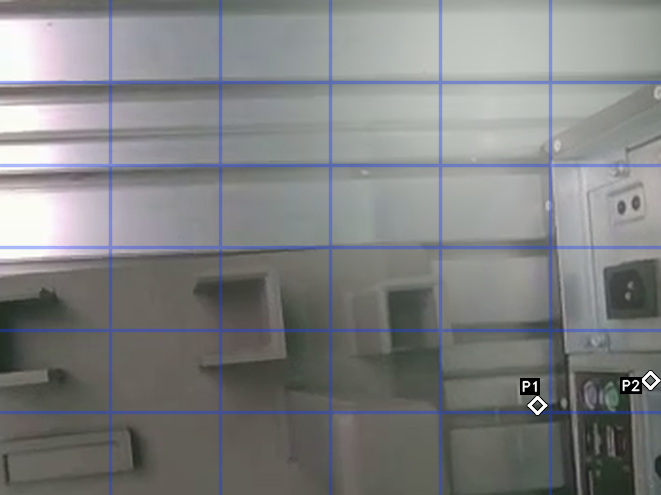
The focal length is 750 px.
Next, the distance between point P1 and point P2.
0.071 meters

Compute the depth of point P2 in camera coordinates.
0.302 meters

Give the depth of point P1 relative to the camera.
0.364 meters

